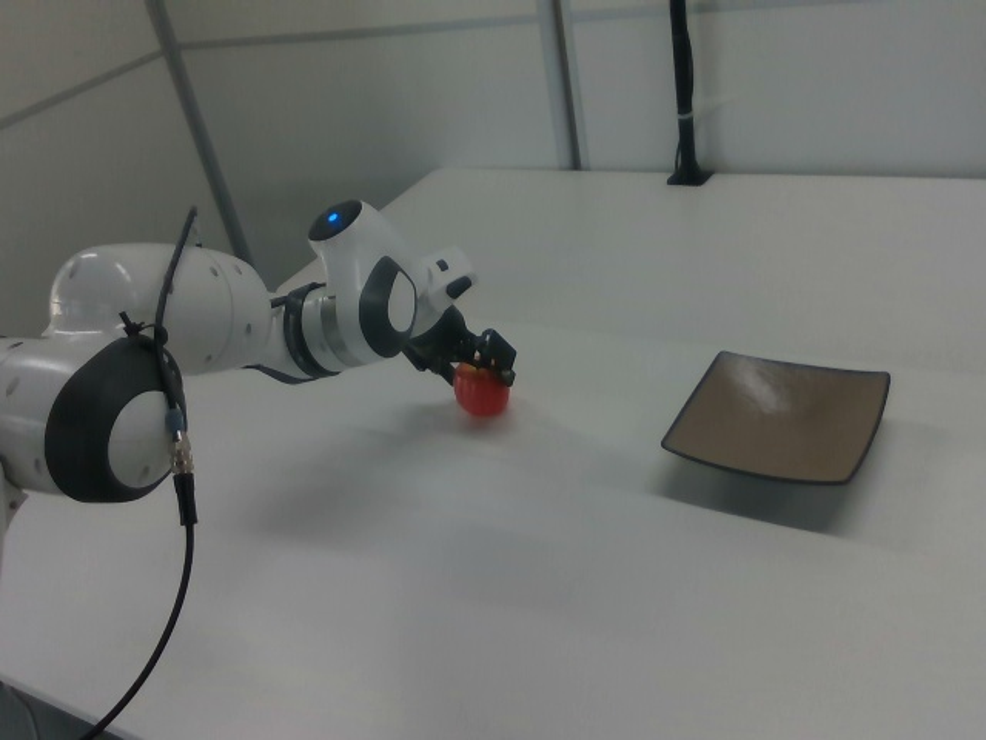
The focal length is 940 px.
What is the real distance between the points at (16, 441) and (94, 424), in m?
0.061
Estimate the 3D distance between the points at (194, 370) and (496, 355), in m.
0.464
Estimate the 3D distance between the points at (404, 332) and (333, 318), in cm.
7.8
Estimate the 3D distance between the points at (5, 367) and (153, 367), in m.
0.099
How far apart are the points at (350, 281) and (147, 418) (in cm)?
38.4
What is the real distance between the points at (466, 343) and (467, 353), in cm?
2.2
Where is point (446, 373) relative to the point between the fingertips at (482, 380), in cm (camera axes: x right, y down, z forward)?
-5.0, -0.8, 0.3
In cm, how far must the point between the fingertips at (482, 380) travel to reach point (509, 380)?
5.2
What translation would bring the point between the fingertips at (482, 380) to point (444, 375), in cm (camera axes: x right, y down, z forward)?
-5.2, -0.6, 0.0
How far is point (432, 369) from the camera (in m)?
1.253
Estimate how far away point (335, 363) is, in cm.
100.9
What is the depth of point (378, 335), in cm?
98.0
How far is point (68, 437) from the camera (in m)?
0.608
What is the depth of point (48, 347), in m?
0.659
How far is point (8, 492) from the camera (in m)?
0.645
